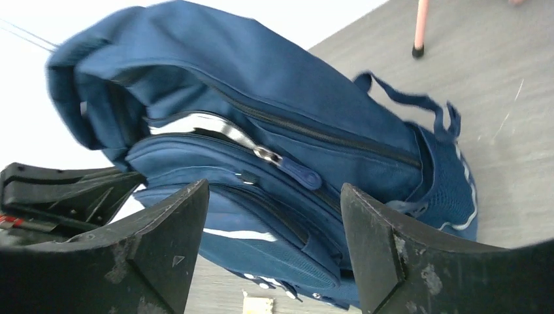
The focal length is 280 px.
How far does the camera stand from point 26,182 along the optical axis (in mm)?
282

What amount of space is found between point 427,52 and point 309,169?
1.472 feet

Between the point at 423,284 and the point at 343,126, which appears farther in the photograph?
the point at 343,126

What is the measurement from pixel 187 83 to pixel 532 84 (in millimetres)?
451

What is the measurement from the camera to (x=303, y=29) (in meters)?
0.720

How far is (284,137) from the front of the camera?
17.0 centimetres

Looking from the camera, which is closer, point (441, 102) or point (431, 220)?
point (431, 220)

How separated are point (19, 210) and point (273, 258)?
0.244 meters

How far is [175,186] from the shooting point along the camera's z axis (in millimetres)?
253

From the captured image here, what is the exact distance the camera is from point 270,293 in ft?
1.872

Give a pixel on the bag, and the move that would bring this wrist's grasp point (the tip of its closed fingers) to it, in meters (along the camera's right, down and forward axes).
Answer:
(261, 99), offset (-0.006, -0.050, 0.008)

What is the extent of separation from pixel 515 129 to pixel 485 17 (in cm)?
20.6

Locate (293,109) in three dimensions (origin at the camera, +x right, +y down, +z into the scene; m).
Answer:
(0.008, -0.028, 0.166)

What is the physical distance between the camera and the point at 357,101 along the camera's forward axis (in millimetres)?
198

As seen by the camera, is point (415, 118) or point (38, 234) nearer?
point (38, 234)

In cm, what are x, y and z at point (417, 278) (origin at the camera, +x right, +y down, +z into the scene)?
(3.4, 3.0, 6.9)

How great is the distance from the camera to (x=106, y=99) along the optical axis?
0.218 m

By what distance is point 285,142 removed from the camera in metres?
0.173
